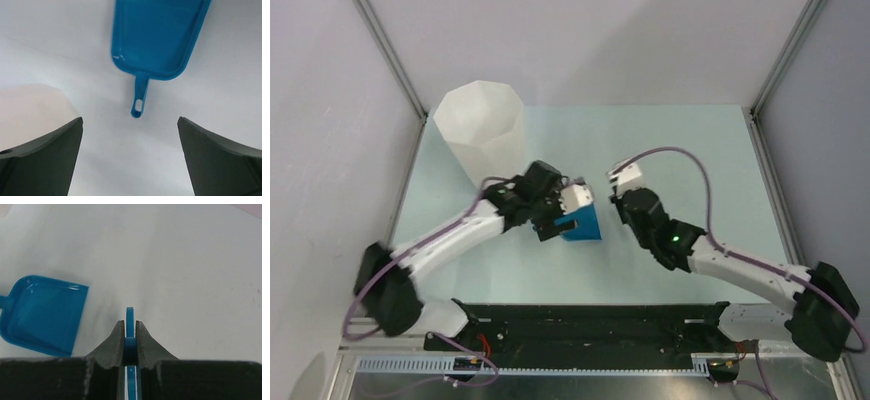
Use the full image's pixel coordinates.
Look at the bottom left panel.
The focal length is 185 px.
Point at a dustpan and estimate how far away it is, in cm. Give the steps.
Location: (42, 315)
Edges: (21, 346), (37, 275)
Size in the image = sqrt((37 - 21)**2 + (346 - 275)**2) = 73 px
True size ~ 12.2 cm
Depth = focal length * true size / size in the image = 185 * 12.2 / 73 = 30.9 cm
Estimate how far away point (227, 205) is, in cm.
49.6
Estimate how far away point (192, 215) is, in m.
0.454
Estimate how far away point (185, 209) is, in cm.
45.7
